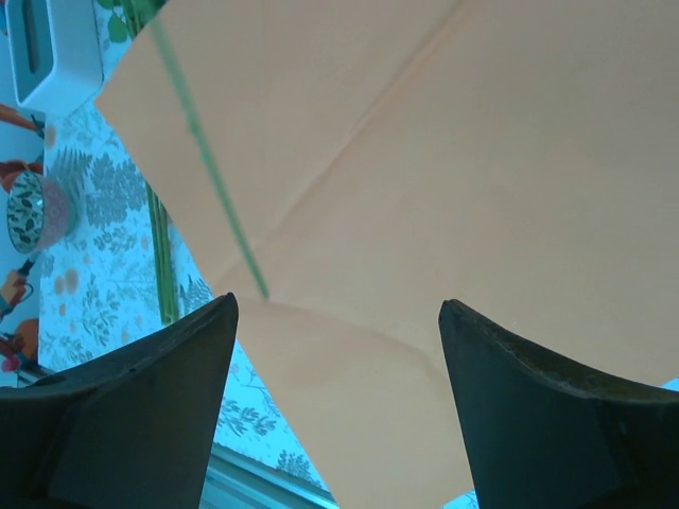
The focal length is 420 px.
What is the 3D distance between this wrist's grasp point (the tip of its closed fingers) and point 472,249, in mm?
191

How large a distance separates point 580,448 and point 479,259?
0.256 m

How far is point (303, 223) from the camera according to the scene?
39.2 centimetres

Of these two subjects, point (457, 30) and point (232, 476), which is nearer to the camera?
point (457, 30)

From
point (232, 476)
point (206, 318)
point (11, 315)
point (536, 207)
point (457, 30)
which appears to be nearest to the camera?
point (206, 318)

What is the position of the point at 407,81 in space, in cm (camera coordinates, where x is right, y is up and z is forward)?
(5.4, 13.9, 33.7)

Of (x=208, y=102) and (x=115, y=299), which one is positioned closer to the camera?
(x=208, y=102)

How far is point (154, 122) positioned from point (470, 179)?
1.324 feet

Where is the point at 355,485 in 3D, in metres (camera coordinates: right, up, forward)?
(0.013, -0.203, 0.363)

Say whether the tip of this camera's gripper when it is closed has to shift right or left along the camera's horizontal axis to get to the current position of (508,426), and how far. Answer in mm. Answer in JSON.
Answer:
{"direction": "right", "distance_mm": 38}

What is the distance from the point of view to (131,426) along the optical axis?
7.6 cm

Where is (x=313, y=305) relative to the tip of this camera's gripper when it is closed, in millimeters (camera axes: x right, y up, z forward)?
(-24, -30, 237)

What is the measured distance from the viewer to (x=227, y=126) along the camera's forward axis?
44.7 centimetres

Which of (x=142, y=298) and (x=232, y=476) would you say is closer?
(x=232, y=476)

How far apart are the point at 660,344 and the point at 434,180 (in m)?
0.181

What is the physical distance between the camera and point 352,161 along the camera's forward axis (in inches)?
14.33

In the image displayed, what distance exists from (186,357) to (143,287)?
0.478m

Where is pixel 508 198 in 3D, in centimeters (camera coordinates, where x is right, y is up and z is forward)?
(11.9, 3.9, 29.7)

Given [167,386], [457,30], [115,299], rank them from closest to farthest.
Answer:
[167,386] → [457,30] → [115,299]

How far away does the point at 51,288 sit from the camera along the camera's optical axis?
66.1 cm

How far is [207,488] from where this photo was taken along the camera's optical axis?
46.6 centimetres

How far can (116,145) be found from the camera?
1.852ft

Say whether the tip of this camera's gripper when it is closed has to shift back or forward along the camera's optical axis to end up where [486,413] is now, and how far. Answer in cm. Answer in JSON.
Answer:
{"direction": "back", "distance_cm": 4.7}

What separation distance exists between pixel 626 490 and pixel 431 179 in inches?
11.29

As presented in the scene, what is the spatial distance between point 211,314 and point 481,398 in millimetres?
78

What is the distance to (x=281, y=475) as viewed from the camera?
0.409 metres

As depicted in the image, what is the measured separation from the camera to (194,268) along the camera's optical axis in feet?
1.567
